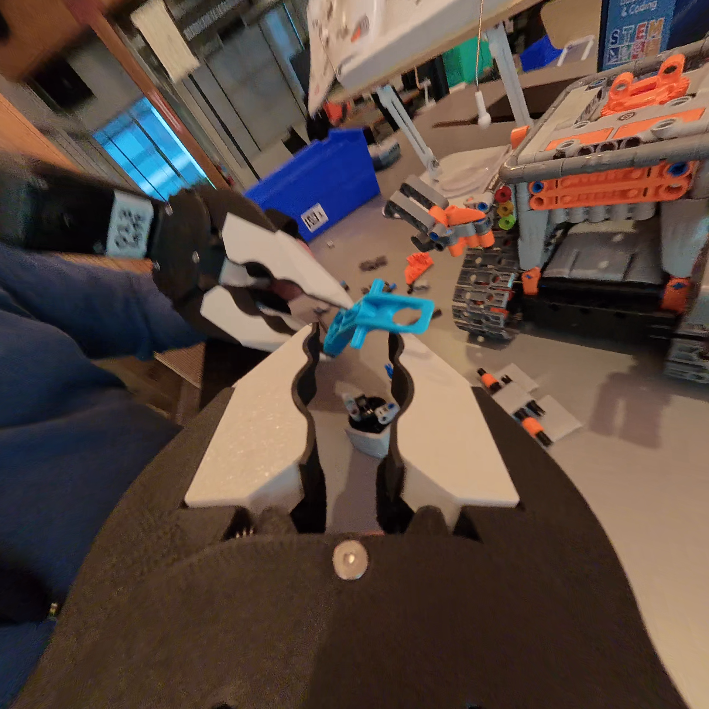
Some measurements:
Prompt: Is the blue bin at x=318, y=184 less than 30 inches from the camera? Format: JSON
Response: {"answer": true}

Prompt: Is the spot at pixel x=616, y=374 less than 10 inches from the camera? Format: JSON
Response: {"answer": true}

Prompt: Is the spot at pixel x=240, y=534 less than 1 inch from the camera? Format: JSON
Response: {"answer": false}

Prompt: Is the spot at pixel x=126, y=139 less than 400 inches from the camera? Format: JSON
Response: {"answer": true}

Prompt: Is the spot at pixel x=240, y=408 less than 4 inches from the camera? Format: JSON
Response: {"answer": true}

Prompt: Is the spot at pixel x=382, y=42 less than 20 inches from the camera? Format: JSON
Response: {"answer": true}

